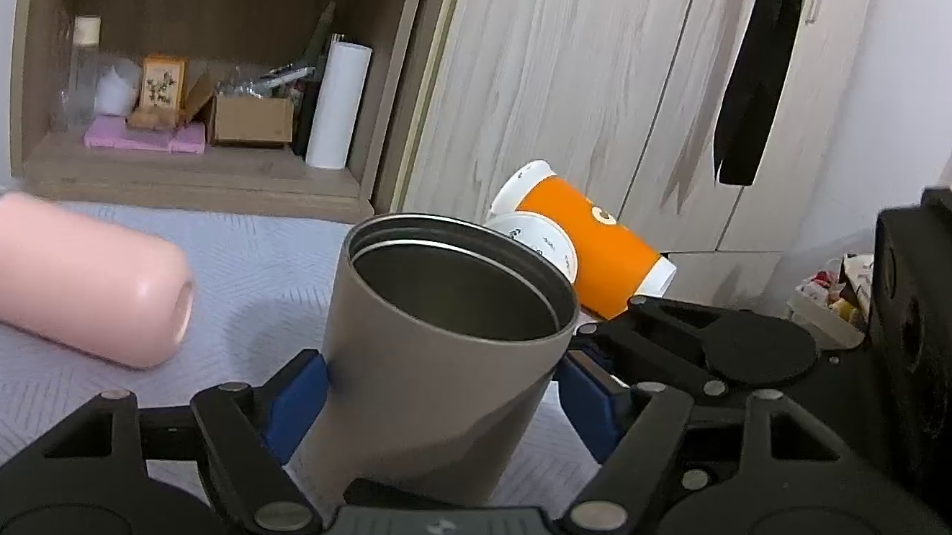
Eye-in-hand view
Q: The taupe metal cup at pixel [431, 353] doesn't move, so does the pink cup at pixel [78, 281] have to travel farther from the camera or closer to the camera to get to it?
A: Closer.
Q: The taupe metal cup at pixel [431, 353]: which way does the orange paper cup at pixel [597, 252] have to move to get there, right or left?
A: Left.
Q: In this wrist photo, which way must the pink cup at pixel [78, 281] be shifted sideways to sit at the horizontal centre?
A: Right.
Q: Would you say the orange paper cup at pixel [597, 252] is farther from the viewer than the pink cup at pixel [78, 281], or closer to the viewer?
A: Farther.
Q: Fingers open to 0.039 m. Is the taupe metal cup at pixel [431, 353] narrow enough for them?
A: No.
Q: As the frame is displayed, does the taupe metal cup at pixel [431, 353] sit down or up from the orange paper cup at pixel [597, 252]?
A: Down.
